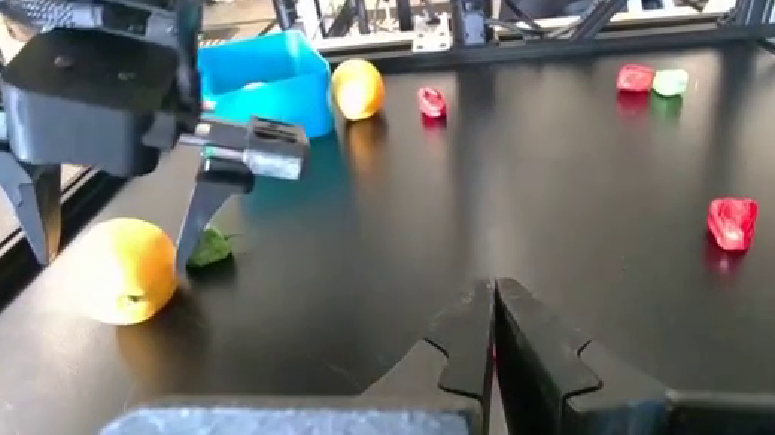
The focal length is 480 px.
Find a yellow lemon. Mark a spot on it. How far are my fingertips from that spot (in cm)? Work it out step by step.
Where the fingertips would meet: pixel (496, 303), depth ~ 11.0 cm
Yellow lemon: pixel (356, 79), depth ~ 48.1 cm
Forward = object depth - fingertip depth = 48.1 - 11.0 = 37.1 cm
Right of the fingertips ~ -10.5 cm
Down from the fingertips ~ -15.8 cm
Total distance = sqrt(forward**2 + right**2 + down**2) = sqrt(37.1**2 + (-10.5)**2 + (-15.8)**2) = 41.7 cm
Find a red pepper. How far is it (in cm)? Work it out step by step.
Pixel: (732, 213)
Opposite edges: (733, 198), (733, 251)
Apparent span = 251 - 198 = 53 px
Real span ~ 3.3 cm
Distance = focal length * real span / apparent span = 480 * 3.3 / 53 = 29.9 cm
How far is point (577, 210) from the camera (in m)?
0.34
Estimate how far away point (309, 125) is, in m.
0.47
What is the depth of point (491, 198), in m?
0.36
